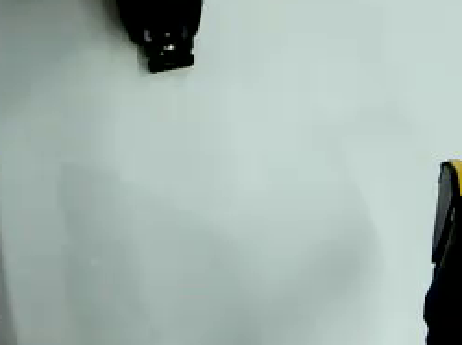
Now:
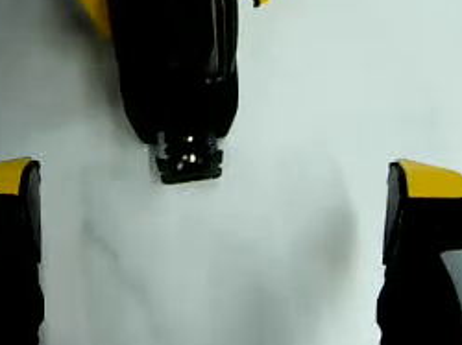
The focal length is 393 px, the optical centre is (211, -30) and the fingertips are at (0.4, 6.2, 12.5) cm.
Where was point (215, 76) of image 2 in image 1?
out of view
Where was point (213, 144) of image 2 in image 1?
[186, 36]
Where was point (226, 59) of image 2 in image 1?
out of view
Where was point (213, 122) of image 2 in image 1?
[185, 17]
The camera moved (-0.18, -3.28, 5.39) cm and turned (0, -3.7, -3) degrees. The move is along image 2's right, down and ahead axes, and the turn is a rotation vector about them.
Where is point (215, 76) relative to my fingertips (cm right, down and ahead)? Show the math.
In image 1: out of view, so can't triangulate
Depth ≈ 13.6 cm
Right of the camera = (x − centre x) × depth ÷ focal length = (215 − 211) × 13.6 ÷ 393 = 0.1 cm
Down from the camera = (y − centre y) × depth ÷ focal length = (76 − (-30)) × 13.6 ÷ 393 = 3.7 cm
Offset = (right, down, depth) − fingertips = (0.1, 3.7, 13.6) − (0.4, 6.2, 12.5) = (-0.3, -2.5, 1.1) cm
Would closing now pinch that exact spot? no
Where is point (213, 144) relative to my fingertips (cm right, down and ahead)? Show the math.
In image 1: (186, 36)
Lens distortion: too large to triangulate
Depth ≈ 14.4 cm
Right of the camera ≈ 0.1 cm
Down from the camera ≈ 6.9 cm
Offset = (right, down, depth) − fingertips = (0.1, 6.9, 14.4) − (0.4, 6.2, 12.5) = (-0.3, 0.7, 1.9) cm
Would closing now pinch that exact spot? no
